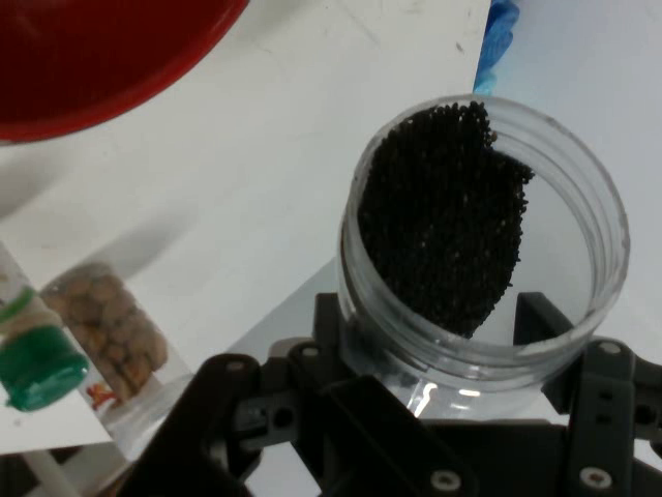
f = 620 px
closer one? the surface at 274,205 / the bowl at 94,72 The bowl at 94,72.
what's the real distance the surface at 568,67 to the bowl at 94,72 ~67.8 cm.
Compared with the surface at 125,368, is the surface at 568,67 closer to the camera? No.
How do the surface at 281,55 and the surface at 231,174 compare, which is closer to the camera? The surface at 281,55.
